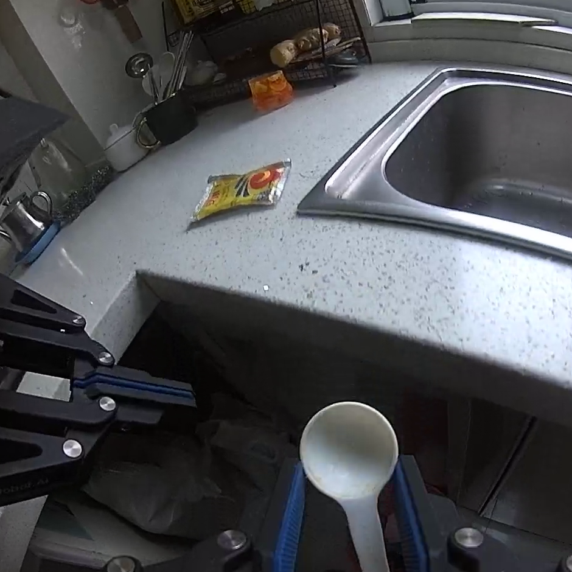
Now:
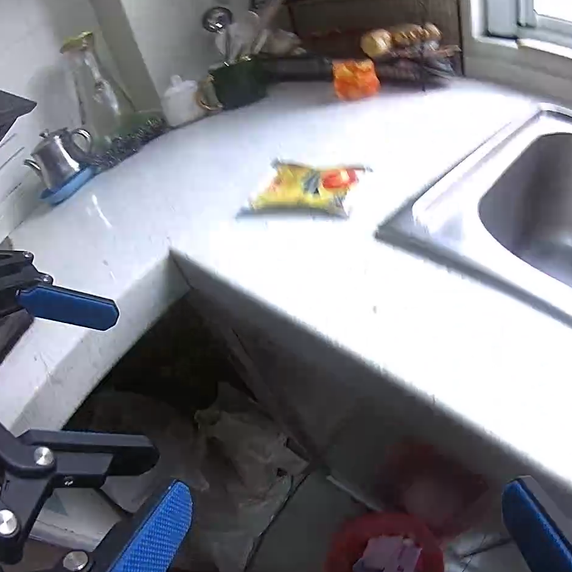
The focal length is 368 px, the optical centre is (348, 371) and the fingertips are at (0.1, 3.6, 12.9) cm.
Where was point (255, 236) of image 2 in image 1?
[203, 241]
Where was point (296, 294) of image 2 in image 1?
[241, 273]
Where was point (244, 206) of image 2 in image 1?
[190, 220]
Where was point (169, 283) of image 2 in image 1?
[141, 299]
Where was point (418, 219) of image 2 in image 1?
[332, 191]
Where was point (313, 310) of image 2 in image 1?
[263, 284]
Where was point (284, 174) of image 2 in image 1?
[219, 186]
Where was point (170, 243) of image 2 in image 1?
[136, 265]
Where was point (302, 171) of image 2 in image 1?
[233, 179]
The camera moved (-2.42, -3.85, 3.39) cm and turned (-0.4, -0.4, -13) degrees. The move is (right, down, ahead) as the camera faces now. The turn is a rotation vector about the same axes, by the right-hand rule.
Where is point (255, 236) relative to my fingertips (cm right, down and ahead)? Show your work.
In image 1: (203, 241)
Lens distortion: too large to triangulate
Depth by eye ≈ 23.4 cm
Right of the camera ≈ -6.3 cm
Down from the camera ≈ -9.2 cm
Offset = (right, down, depth) - fingertips = (-6.3, -9.2, 23.4) - (0.1, 3.6, 12.9) = (-6.4, -12.8, 10.5) cm
Would the fingertips close on that exact spot? no
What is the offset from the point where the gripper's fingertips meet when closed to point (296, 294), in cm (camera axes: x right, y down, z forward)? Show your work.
In image 1: (241, 273)
Lens distortion: too large to triangulate
Depth by eye ≈ 19.9 cm
Right of the camera = (x - centre x) × depth / focal length = (296 - 348) × 19.9 / 368 = -2.8 cm
Down from the camera = (y - centre y) × depth / focal length = (294 - 371) × 19.9 / 368 = -4.2 cm
Offset = (right, down, depth) - fingertips = (-2.8, -4.2, 19.9) - (0.1, 3.6, 12.9) = (-2.9, -7.8, 7.0) cm
Would the fingertips close on that exact spot? no
